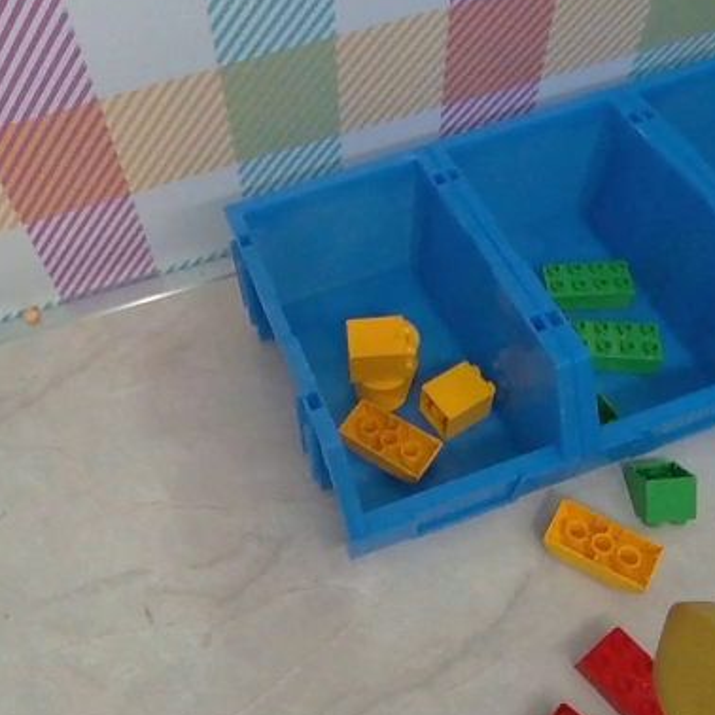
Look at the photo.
If a divider is placed between the yellow brick located at column 458, row 400 and the small green brick located at column 659, row 485, on which side of it in the image does the yellow brick located at column 458, row 400 end up, right or left?
A. right
B. left
B.

Which way, left or right, should the robot turn its wrist to bring the red sloped plastic brick located at column 617, row 666 to the middle of the picture?
A. left
B. right
B.

Switching this landscape shot to portrait by rotating it 90 degrees to the right, is the small green brick located at column 659, row 485 below or above the yellow brick located at column 458, row 400?
A. above
B. below
B.

Viewed upside down, would the yellow brick located at column 458, row 400 look lower in the photo than the red sloped plastic brick located at column 617, row 666?
A. no
B. yes
B.

